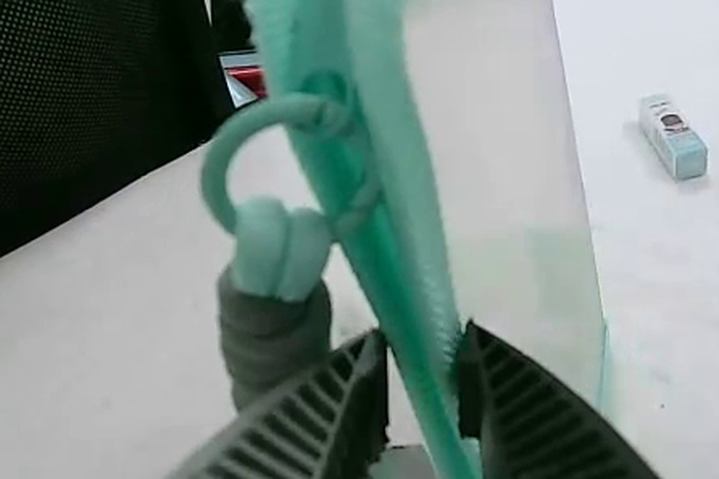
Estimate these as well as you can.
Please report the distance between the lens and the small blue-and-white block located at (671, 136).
approximately 37.6 cm
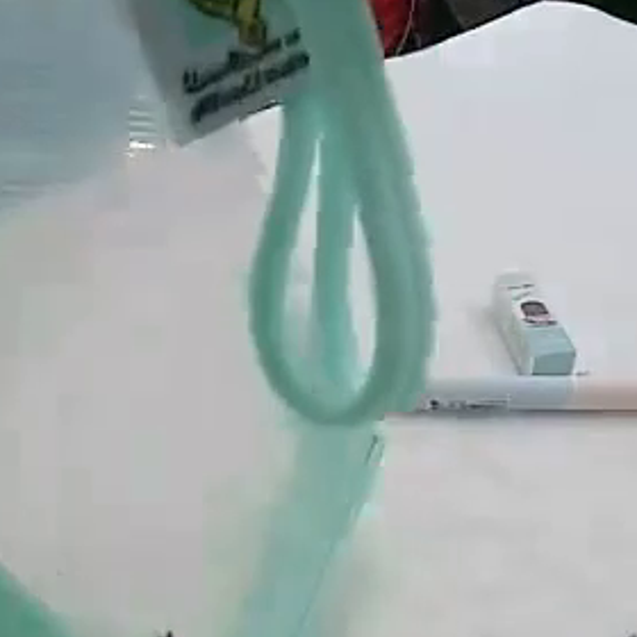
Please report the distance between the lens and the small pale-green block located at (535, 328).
approximately 39.6 cm
